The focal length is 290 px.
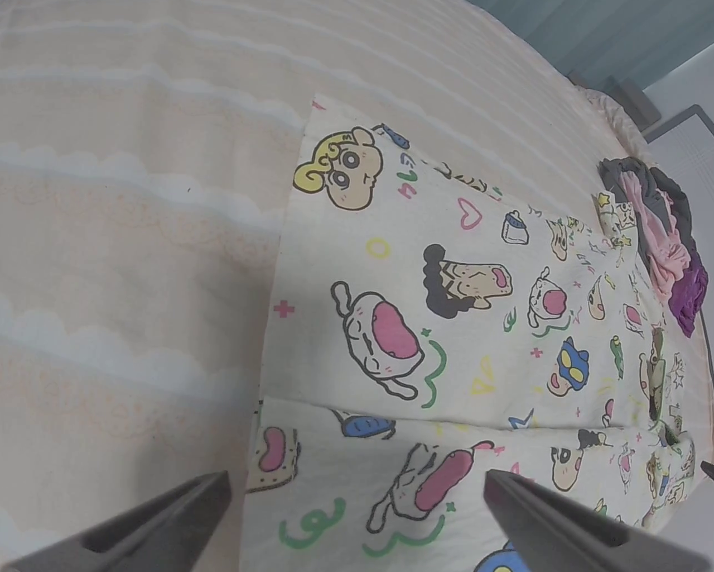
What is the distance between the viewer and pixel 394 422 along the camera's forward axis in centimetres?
10.2

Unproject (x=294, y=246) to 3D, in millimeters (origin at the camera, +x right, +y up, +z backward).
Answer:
(-28, 18, -128)

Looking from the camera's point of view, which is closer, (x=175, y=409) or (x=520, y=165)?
(x=175, y=409)

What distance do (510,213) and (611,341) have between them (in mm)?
167

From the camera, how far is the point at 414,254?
0.496 ft

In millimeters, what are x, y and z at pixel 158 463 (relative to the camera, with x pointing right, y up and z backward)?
(-69, -58, -75)

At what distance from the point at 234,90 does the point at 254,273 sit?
0.129 m

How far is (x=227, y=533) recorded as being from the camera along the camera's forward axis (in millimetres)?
73

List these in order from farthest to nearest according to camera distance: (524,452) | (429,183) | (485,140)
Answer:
(485,140) → (429,183) → (524,452)

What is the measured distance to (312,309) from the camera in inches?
4.69

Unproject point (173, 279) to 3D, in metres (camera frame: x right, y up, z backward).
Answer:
(-0.072, 0.005, -0.104)

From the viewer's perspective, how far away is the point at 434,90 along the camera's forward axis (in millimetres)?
257

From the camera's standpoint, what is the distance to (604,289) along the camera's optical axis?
24.7 cm

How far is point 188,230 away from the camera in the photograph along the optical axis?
0.114 meters

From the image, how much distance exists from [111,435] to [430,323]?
142mm

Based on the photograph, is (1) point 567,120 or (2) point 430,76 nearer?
(2) point 430,76

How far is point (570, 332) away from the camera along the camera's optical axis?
194mm

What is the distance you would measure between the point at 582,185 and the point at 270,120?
423 mm

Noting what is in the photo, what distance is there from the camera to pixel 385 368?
11.9 centimetres

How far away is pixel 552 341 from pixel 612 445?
9.6cm

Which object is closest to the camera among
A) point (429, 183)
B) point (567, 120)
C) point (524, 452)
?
point (524, 452)

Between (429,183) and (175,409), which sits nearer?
(175,409)

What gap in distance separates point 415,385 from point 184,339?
0.318ft
